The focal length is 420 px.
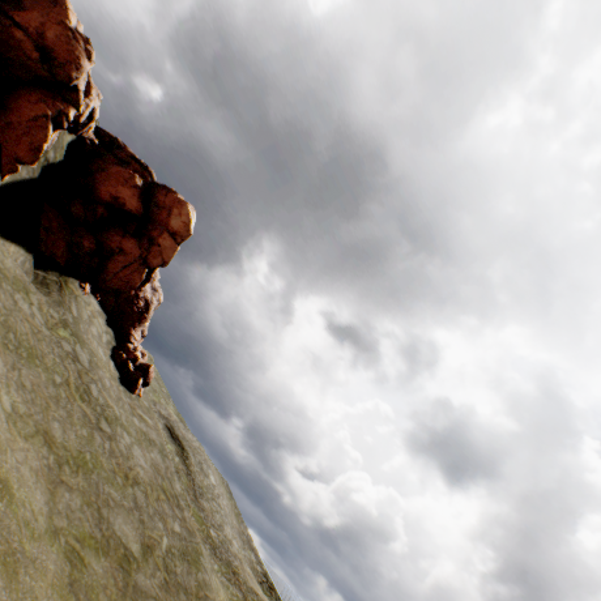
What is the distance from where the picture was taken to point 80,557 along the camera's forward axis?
12.7 metres

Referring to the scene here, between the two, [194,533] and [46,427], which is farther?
[194,533]

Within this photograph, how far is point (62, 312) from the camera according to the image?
787 inches

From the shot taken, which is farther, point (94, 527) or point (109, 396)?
point (109, 396)

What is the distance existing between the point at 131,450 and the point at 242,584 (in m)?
23.0

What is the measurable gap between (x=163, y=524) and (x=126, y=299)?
14.3m

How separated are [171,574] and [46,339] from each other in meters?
11.1

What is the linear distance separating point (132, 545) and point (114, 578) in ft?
6.98

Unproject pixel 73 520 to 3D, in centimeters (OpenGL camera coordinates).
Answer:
(-730, -717, -1338)

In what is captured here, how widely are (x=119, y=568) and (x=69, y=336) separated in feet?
33.4

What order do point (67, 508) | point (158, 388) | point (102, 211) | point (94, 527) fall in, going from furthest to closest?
point (158, 388) > point (102, 211) > point (94, 527) > point (67, 508)

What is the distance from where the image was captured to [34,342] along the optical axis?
1621 cm

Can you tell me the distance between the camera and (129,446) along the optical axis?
66.3ft

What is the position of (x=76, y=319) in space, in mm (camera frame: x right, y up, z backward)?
(-10960, -1098, -21399)

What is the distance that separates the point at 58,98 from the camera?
18.6m

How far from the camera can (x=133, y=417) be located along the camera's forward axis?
22.6m

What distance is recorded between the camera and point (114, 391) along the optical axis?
71.7 ft

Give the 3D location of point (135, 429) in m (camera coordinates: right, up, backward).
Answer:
(-8.60, -6.85, -21.91)

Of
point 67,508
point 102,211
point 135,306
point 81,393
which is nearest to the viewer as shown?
point 67,508

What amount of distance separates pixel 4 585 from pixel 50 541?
3402 millimetres

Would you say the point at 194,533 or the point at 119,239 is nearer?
the point at 194,533

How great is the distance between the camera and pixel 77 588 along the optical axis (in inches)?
464

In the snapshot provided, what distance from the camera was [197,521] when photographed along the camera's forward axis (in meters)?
36.7
